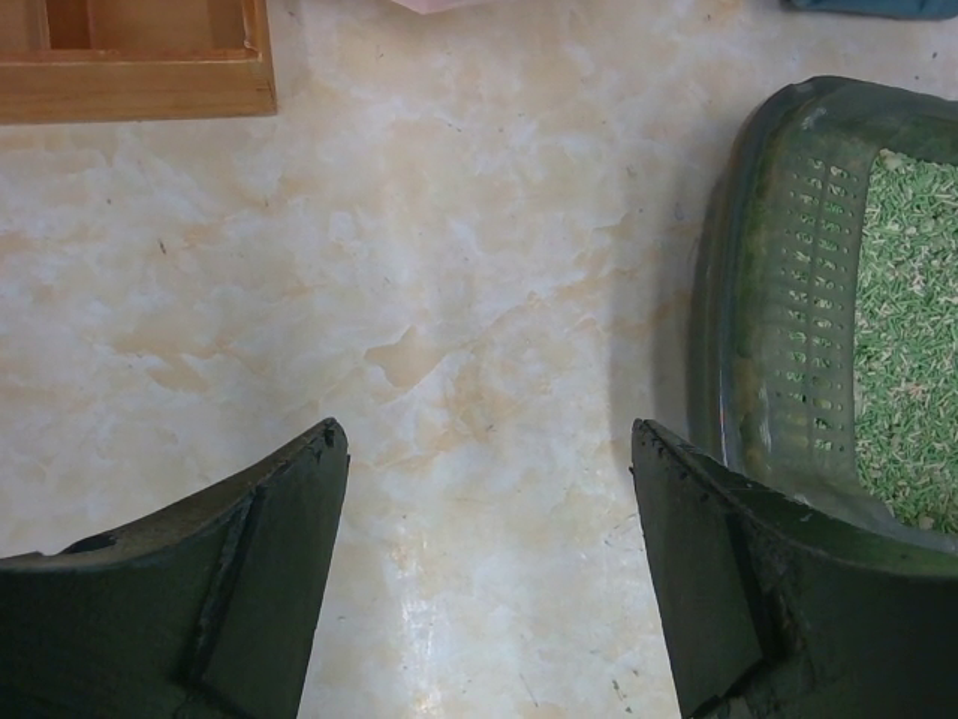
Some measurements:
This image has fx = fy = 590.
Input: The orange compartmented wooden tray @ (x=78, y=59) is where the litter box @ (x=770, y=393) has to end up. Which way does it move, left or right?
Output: Left.
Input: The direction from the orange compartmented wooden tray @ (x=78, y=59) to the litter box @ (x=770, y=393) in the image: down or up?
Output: Down.
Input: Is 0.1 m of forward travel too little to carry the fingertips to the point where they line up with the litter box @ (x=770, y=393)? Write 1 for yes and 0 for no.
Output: 0
